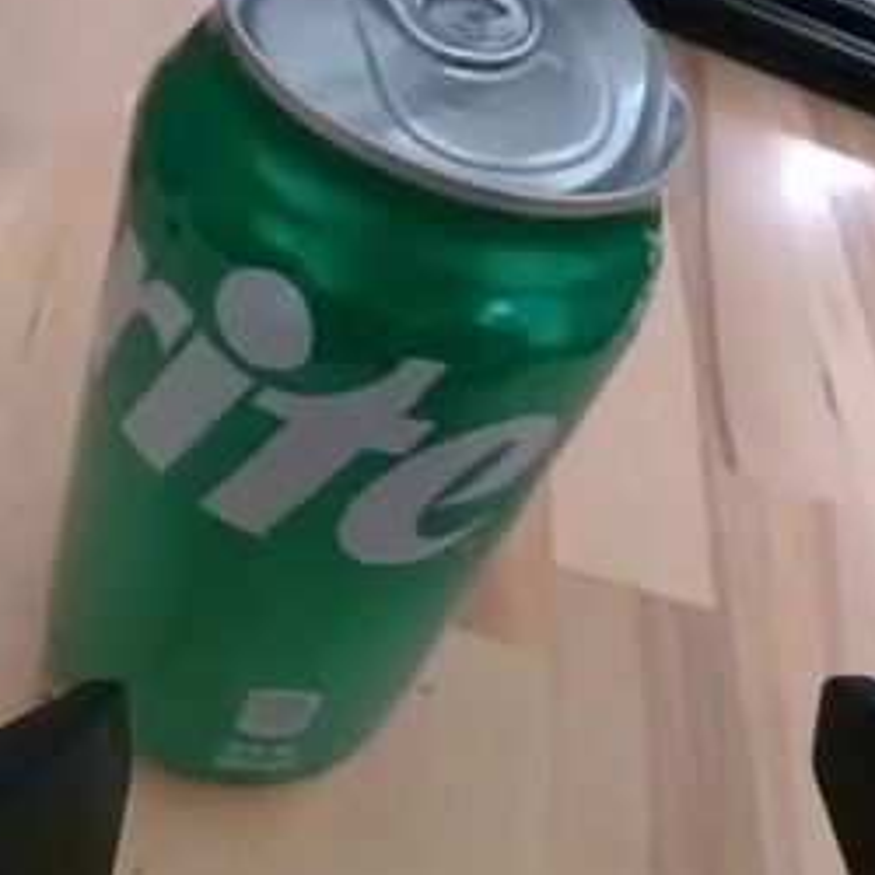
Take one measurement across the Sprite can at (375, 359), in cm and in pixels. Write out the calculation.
Real span ≈ 5.8 cm
Endpoints: (103, 302), (589, 405)
Apparent span = √((589 - 103)² + (405 - 302)²) = 497 px
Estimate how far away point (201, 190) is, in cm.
11.5
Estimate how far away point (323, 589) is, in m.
0.144
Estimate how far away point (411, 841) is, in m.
0.201
